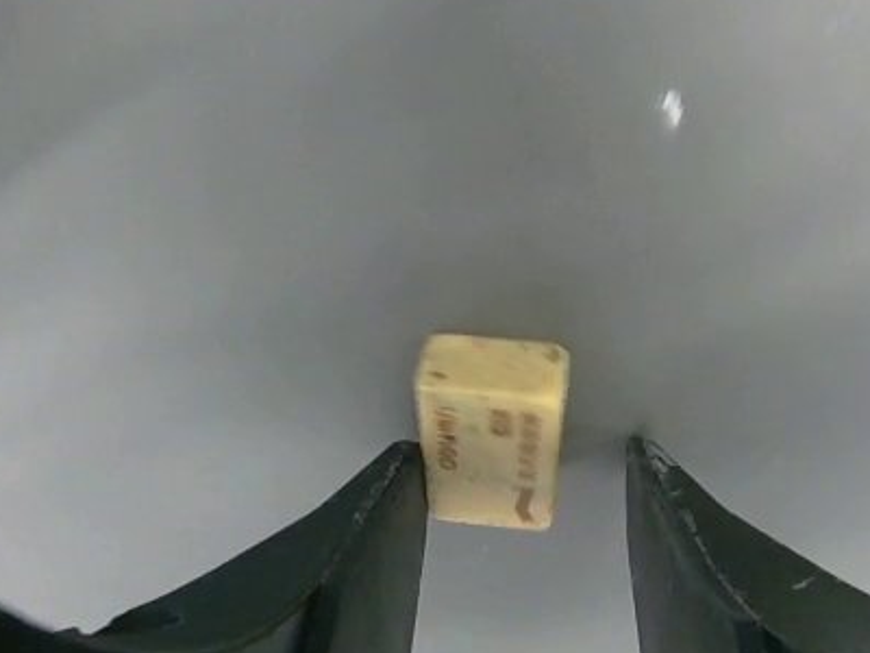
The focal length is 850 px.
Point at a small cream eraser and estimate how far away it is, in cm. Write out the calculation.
Position in the image: (494, 432)
Edges: (418, 425), (561, 438)
Span in the image = sqrt((561 - 418)^2 + (438 - 425)^2) = 144 px
Physical span: about 2.3 cm
Depth = focal length * physical span / span in the image = 850 * 2.3 / 144 = 13.6 cm
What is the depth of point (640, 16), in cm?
10.0
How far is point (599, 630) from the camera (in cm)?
19.3
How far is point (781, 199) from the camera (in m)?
0.115
